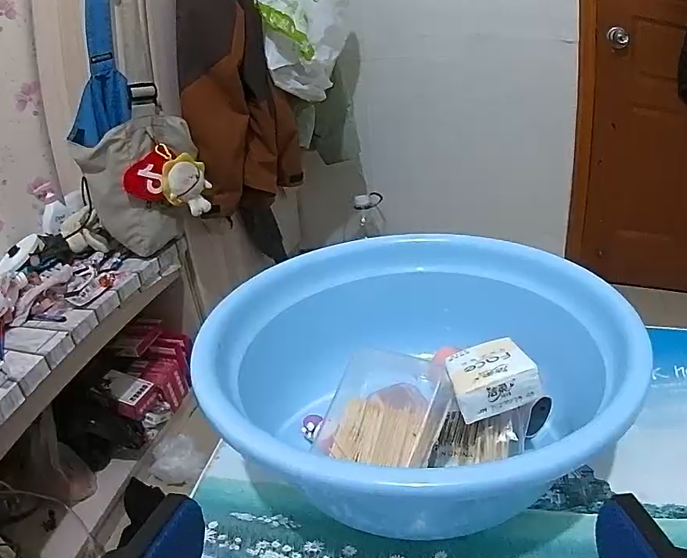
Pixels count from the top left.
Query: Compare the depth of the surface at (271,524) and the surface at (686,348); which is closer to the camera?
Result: surface at (271,524)
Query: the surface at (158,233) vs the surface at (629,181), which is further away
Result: surface at (629,181)
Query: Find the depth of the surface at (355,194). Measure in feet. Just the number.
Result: 5.8
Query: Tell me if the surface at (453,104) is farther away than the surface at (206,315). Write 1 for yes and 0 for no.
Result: 1
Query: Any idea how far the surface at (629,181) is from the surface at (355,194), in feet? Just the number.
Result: 3.2
